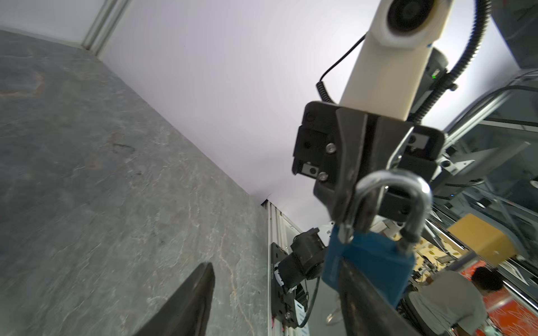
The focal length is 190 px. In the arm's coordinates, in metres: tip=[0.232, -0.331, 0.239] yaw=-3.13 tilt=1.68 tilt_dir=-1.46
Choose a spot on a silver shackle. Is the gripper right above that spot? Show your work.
Silver shackle: pixel (402, 179)
Where the gripper would land: (270, 274)
Offset right in the image ~ 0.004 m
Offset up in the image ~ -0.006 m, ignoring height (the point only appears above the landing spot because of the viewpoint)
Image right, in the arm's axes = (cos(yaw), sin(yaw)) = (cos(-3.13), sin(-3.13)) = (-1.000, -0.012)
Image up, in the arm's axes = (-sin(yaw), cos(yaw)) = (0.012, -1.000)
Move = offset right * image right + offset up * image up = 0.004 * (-1.000, -0.012) + (-0.006) * (0.012, -1.000) = (-0.004, 0.006) m
New position = tip + move = (0.232, -0.331) + (-0.004, 0.006) = (0.228, -0.325) m
Length of the move = sqrt((-0.004)**2 + 0.006**2) = 0.007 m
Lined up (within 0.02 m)? 0.007 < 0.02, so yes
